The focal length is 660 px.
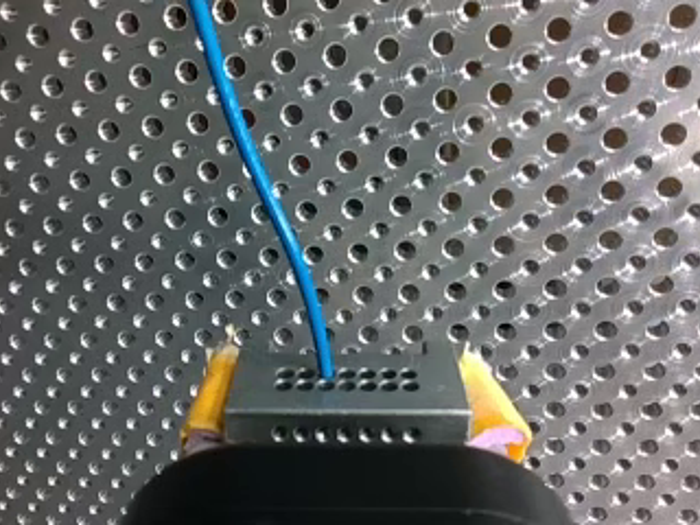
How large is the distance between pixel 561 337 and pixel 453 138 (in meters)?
0.098

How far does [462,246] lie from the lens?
10.88 inches

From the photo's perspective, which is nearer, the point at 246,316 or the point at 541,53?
the point at 541,53

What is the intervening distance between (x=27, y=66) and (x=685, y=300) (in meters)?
0.288

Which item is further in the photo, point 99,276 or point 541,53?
point 99,276

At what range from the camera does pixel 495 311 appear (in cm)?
28.3

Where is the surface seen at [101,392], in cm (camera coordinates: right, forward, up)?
(-12.8, 33.6, -6.7)

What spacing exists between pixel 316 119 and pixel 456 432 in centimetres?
17.8

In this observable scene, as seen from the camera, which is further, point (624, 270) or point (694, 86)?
point (624, 270)

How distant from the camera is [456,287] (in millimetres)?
288

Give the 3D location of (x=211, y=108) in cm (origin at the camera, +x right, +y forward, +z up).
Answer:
(-5.6, 26.7, 6.2)

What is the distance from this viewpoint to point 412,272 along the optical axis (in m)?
0.282

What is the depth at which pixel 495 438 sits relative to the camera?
0.377 ft

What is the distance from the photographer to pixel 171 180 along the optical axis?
28.4cm

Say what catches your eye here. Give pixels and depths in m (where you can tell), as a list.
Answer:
- connector (346, 383): 0.116 m
- blue cable (243, 154)
- perforated table (582, 219): 0.264 m

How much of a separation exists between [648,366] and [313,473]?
0.240 meters

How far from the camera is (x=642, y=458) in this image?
11.83 inches

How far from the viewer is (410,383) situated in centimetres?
11.6
